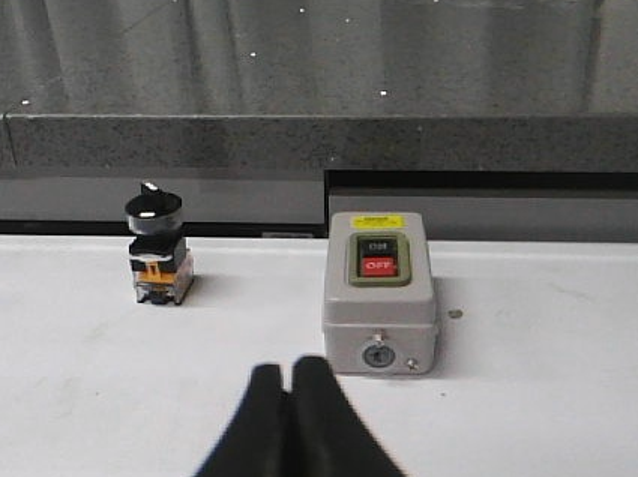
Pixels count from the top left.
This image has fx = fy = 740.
Operator: How far does the camera sit from the spot at (x=243, y=188)?
Robot: 20.8 inches
Operator: Which one is more in the foreground, the spot at (x=296, y=435) or the spot at (x=472, y=329)?
Robot: the spot at (x=296, y=435)
Operator: what depth is the spot at (x=524, y=453) at
Robot: 13.8 inches
Operator: Is the spot at (x=574, y=122) less than 11 inches away from where the picture was taken? Reply YES or NO.
Robot: NO
